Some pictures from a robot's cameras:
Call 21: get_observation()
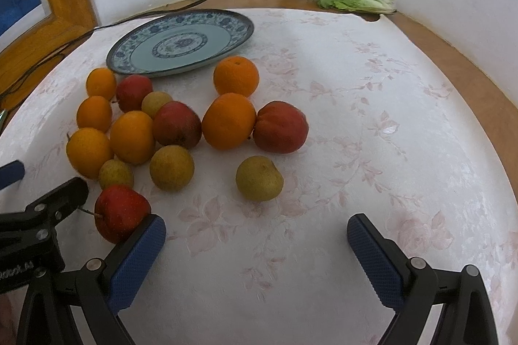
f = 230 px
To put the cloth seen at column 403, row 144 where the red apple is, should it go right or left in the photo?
Left.

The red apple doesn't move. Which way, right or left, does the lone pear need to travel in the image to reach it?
Left.

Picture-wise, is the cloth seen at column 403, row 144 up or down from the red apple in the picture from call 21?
Up.

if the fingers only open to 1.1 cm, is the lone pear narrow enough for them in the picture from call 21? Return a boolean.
False

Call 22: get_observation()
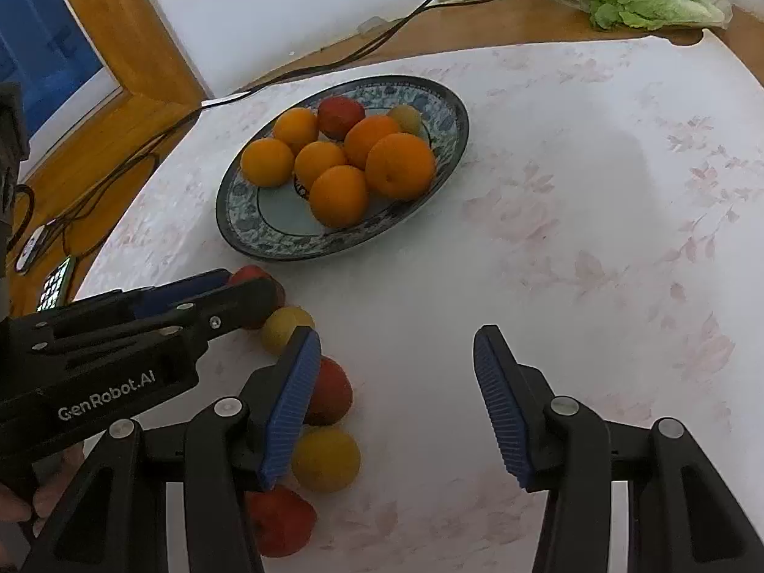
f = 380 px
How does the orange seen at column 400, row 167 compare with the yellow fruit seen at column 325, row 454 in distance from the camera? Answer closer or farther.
Farther.

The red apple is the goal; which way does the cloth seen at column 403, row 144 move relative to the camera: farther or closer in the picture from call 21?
Closer.

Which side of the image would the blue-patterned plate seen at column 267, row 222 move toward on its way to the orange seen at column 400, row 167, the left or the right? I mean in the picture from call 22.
Right.

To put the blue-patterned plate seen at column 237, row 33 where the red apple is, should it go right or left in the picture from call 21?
Left.

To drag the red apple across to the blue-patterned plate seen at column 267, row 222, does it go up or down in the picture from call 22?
Up.

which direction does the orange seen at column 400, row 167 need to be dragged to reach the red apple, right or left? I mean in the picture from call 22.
Left.

